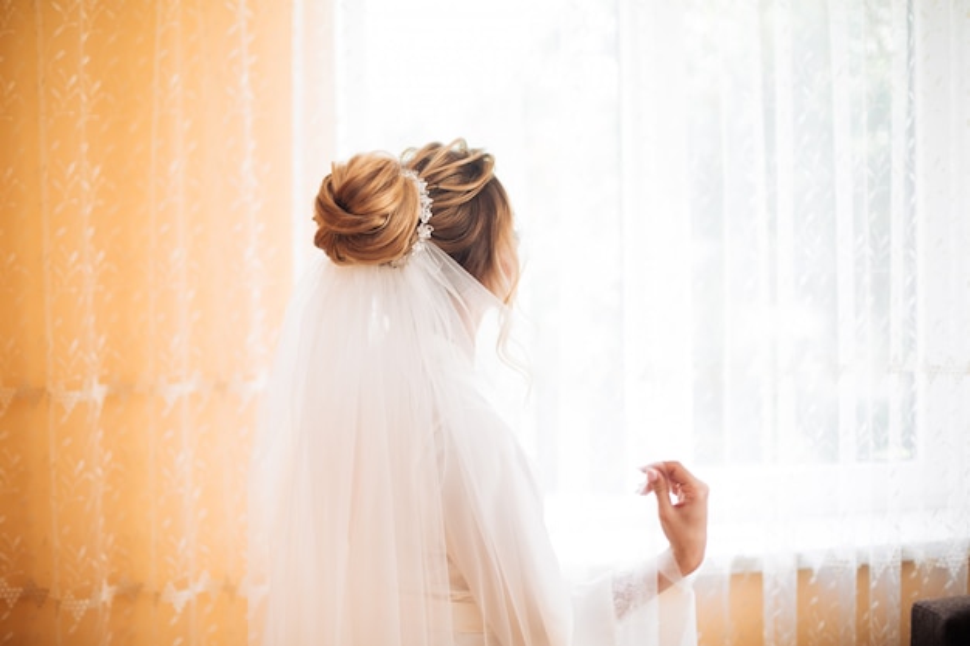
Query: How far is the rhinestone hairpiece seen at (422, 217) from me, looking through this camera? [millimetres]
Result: 1064 millimetres
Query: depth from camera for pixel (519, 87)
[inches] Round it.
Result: 59 inches
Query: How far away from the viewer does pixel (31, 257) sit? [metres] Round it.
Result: 1.42 metres
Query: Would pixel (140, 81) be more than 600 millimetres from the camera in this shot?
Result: yep
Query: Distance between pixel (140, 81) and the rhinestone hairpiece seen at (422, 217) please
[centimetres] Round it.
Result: 64 centimetres
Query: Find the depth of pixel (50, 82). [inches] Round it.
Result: 56 inches
